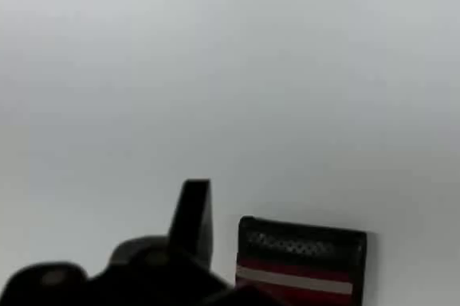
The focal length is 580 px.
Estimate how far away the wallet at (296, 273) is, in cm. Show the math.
True span ≈ 10.5 cm
Endpoints: (236, 266), (364, 282)
Apparent span = √((364 - 236)² + (282 - 266)²) = 129 px
Depth = focal length × true span / apparent span = 580 × 10.5 / 129 = 47.2 cm
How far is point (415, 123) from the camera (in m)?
0.465
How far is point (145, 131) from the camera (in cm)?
53.0
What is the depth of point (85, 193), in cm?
55.5
